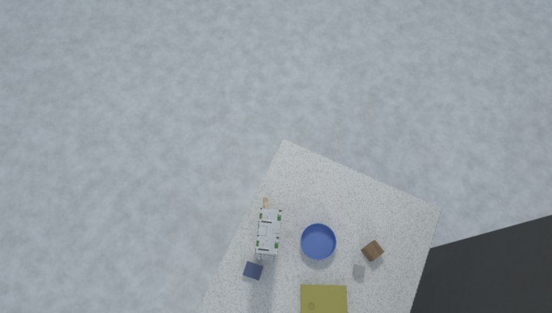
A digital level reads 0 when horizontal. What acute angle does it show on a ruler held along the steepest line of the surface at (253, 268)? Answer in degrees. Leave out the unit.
0
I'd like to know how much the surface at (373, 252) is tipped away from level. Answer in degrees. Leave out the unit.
0
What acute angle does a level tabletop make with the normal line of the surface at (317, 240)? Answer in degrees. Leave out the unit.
90
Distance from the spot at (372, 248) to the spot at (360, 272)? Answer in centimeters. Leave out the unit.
7.8
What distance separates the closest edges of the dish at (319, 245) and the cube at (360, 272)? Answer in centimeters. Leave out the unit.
7.6
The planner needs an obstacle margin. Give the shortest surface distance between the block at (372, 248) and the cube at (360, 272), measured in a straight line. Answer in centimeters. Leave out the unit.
2.7
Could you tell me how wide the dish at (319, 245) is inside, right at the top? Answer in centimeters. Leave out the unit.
10.5
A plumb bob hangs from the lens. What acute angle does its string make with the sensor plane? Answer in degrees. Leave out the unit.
69
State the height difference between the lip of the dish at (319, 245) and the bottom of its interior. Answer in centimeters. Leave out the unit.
3.8
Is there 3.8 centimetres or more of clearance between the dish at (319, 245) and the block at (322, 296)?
yes
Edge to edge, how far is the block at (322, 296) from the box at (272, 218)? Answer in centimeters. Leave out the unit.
9.9
